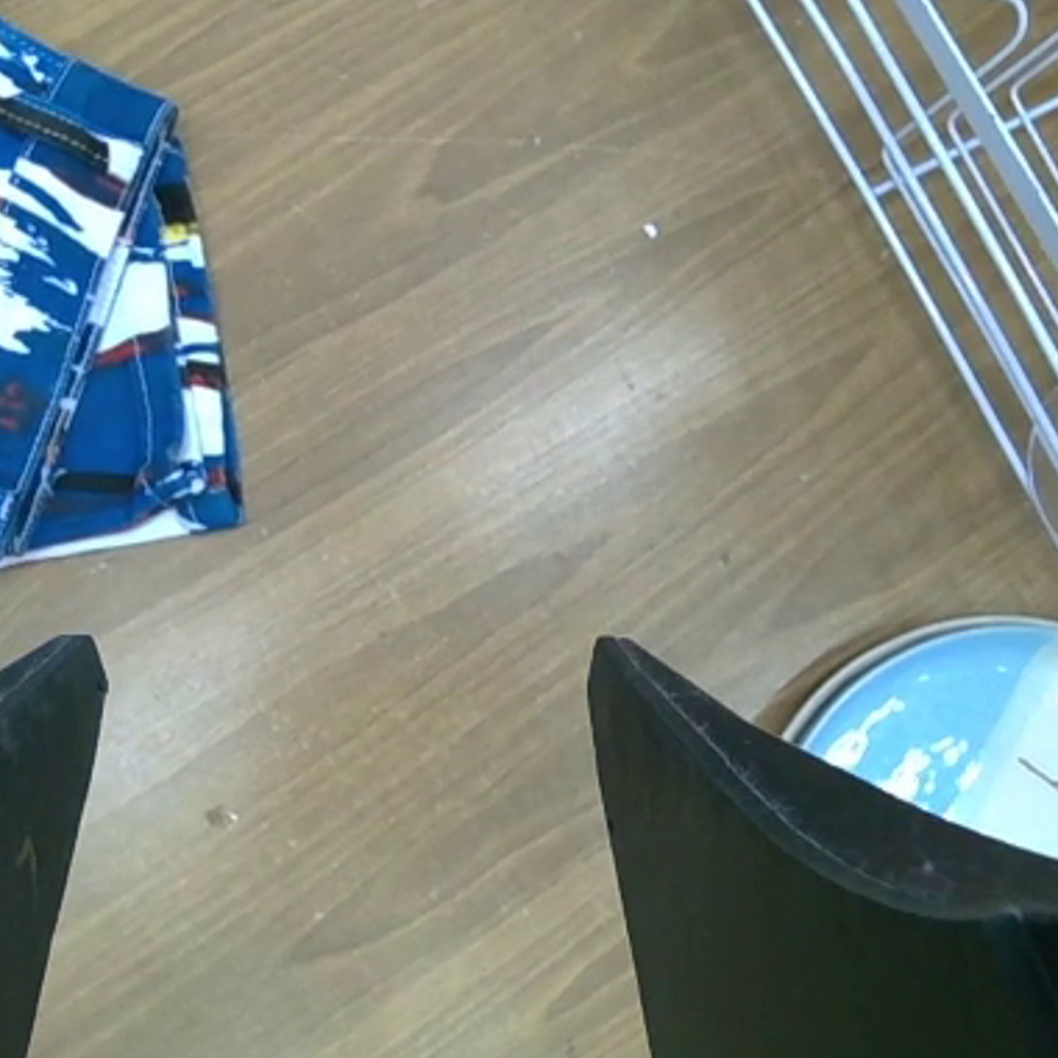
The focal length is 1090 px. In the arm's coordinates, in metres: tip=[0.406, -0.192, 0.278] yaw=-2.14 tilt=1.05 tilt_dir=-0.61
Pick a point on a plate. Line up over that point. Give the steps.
Plate: pixel (1034, 733)
Spot straight below the gripper: (322, 697)
Offset right in the picture ≈ 0.263 m
Offset up in the picture ≈ -0.014 m
Picture right, in the arm's axes = (cos(yaw), sin(yaw)) = (cos(-2.14), sin(-2.14)) = (-0.539, -0.842)
Picture up, in the arm's axes = (-sin(yaw), cos(yaw)) = (0.842, -0.539)
Move = offset right * picture right + offset up * picture up = 0.263 * (-0.539, -0.842) + (-0.014) * (0.842, -0.539) = (-0.154, -0.214) m
Target = tip + move = (0.406, -0.192) + (-0.154, -0.214) = (0.252, -0.406) m
Distance to move = sqrt((-0.154)^2 + (-0.214)^2) = 0.264 m
Lined up already (within 0.02 m)? 0.264 >= 0.02, so no
